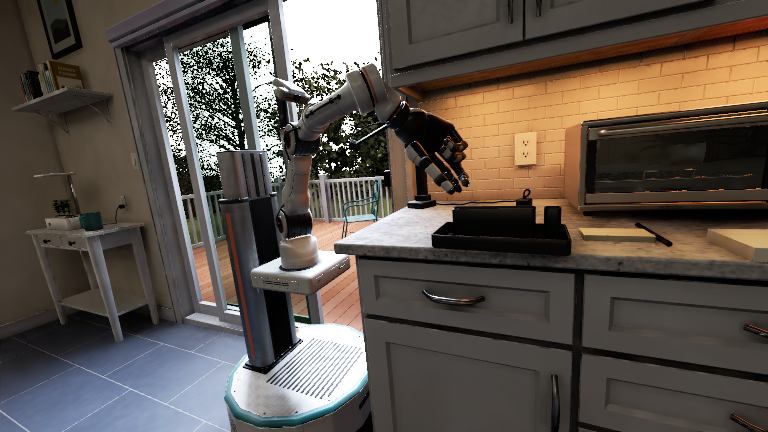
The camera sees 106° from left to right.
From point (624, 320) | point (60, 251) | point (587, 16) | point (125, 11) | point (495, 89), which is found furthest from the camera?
point (60, 251)

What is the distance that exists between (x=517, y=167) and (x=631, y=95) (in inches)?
15.44

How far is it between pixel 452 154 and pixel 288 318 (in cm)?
111.5

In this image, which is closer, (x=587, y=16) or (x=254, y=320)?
(x=587, y=16)

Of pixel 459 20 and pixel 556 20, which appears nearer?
pixel 556 20

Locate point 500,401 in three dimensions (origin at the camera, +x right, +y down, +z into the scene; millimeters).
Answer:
(265, 422, 667)

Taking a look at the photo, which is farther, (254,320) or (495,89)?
(254,320)

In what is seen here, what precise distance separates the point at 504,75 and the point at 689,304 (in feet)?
2.865

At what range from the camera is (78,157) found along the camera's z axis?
2.430 meters

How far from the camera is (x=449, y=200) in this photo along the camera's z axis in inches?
49.10

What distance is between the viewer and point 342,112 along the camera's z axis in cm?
68.0

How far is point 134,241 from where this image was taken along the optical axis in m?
2.160

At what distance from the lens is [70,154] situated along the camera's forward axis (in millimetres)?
2473

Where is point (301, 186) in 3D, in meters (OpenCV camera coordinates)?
(-0.291, -0.104, 1.034)

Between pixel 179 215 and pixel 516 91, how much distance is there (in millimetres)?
2315

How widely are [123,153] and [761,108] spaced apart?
312.0 centimetres

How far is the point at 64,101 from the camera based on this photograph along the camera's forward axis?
2.086 meters

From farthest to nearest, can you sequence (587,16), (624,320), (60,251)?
(60,251)
(587,16)
(624,320)

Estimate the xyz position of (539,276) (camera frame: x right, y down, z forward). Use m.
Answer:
(0.304, 0.118, 0.573)

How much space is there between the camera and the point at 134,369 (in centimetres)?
176.4

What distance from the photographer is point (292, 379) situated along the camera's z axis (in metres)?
1.197

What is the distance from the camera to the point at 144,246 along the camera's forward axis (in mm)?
2293

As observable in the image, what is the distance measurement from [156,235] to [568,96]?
264.1 cm
